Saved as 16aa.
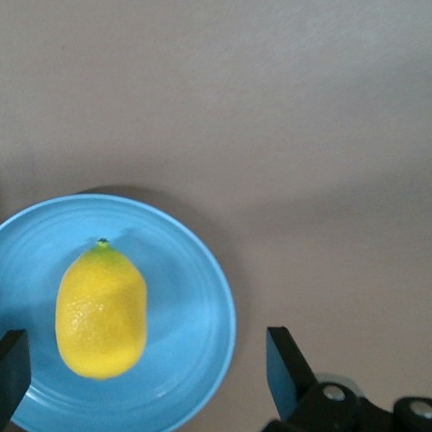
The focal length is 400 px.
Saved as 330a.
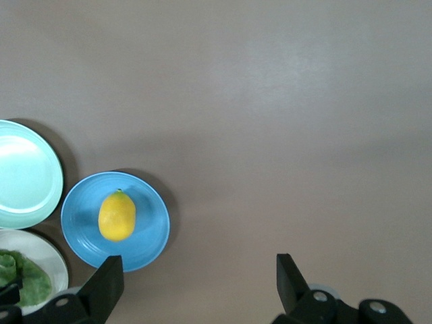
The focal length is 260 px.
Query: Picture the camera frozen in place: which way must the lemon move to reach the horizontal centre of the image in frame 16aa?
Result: right
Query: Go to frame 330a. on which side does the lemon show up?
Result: left
